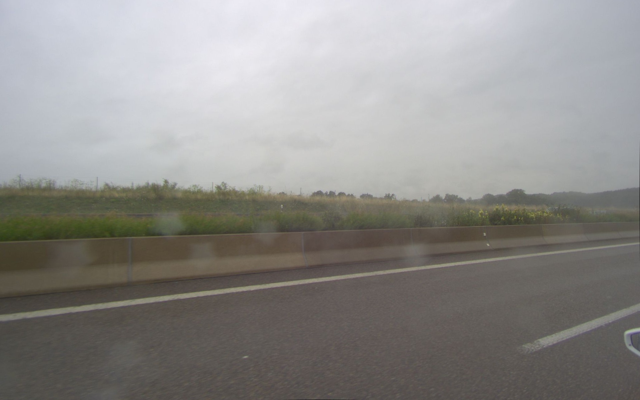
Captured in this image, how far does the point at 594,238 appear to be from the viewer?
1499 cm

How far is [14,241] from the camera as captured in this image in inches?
213

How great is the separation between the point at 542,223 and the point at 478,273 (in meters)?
8.10

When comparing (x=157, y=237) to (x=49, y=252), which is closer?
(x=49, y=252)

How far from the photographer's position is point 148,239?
6.22 meters

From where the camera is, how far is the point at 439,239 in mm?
10037

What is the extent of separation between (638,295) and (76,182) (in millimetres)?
34206

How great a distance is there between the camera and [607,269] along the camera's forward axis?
8.11 meters

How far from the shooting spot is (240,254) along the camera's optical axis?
6928mm

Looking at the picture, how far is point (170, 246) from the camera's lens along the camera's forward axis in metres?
6.34

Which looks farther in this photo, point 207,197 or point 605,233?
point 207,197

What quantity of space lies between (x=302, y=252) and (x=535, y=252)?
7.91m

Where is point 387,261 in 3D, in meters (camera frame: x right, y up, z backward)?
(1.74, -1.51, -8.76)

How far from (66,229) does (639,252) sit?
16.0 m

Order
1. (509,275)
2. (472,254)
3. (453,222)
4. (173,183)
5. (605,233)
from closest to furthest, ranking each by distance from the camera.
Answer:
(509,275) → (472,254) → (453,222) → (605,233) → (173,183)

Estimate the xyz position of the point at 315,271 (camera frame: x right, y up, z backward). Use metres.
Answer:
(-0.15, -1.50, -7.48)

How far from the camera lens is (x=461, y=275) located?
706cm

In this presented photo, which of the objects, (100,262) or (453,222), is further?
(453,222)

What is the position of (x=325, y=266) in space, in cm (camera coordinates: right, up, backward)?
(7, -147, -780)

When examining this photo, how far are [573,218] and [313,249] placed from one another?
14153 mm

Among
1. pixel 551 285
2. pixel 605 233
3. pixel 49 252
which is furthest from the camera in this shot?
pixel 605 233

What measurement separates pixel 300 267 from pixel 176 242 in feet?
8.71

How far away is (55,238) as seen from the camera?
6133 mm
